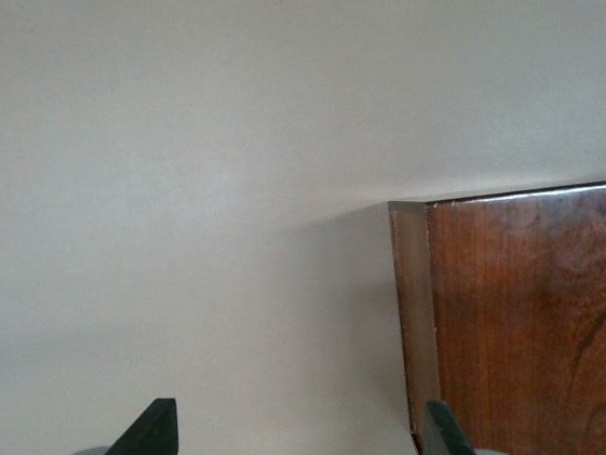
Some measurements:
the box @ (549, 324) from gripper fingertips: 0.298 m
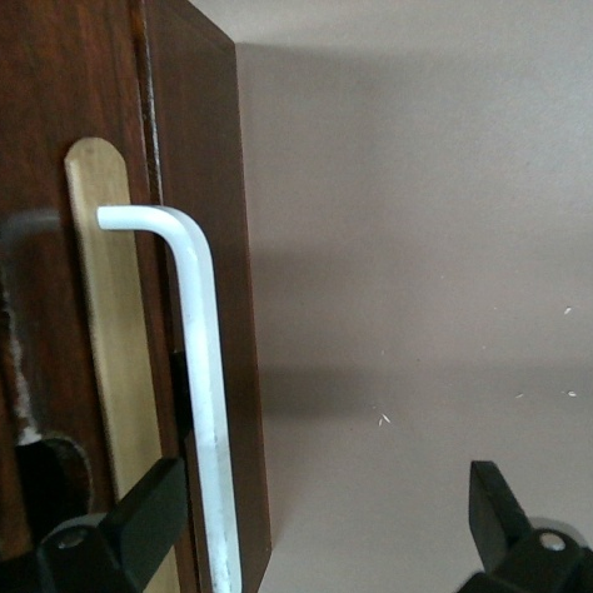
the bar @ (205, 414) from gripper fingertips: 0.048 m
